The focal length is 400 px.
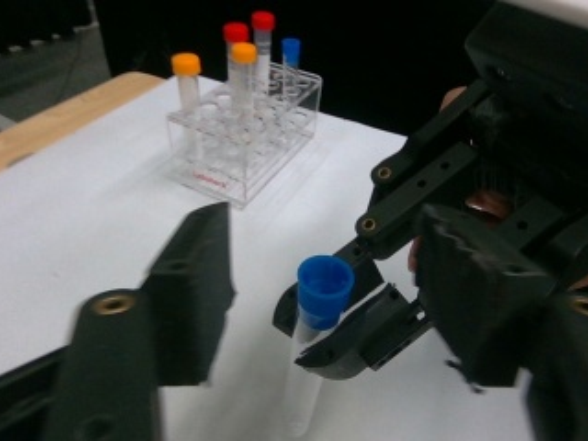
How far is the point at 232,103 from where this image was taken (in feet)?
1.249

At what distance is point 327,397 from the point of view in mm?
248

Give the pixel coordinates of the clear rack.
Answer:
(243, 138)

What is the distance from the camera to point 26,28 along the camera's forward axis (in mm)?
1987

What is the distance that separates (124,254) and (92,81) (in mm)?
1851

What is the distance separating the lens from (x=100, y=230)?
336 mm

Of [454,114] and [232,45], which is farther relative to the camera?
[232,45]

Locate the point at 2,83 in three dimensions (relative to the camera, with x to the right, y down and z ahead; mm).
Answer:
(-1317, -620, 1772)

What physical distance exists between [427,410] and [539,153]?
0.604ft

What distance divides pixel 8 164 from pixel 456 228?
0.484 metres

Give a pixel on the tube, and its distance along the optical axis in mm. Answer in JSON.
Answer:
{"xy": [316, 322], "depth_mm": 123}

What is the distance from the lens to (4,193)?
1.177 feet

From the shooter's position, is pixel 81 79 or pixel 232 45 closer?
pixel 232 45

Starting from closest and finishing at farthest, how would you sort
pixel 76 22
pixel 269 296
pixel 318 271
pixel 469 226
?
pixel 469 226, pixel 318 271, pixel 269 296, pixel 76 22

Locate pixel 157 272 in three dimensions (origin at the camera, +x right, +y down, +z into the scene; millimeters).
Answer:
(-26, 10, 75)

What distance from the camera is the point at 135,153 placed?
421 millimetres

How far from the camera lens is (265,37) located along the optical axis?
40.1cm

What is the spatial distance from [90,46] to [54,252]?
2.254 metres

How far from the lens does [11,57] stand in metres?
1.967
